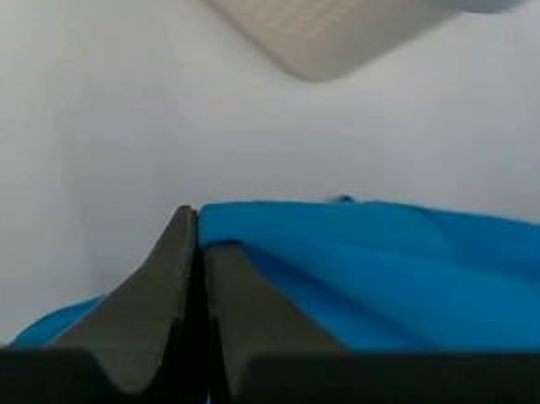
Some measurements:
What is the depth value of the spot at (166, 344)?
8.2 cm

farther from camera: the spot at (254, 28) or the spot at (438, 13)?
the spot at (254, 28)

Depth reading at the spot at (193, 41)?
48.2 cm

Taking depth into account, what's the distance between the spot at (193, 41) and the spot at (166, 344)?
42.2 cm

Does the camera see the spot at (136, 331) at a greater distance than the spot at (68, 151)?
no

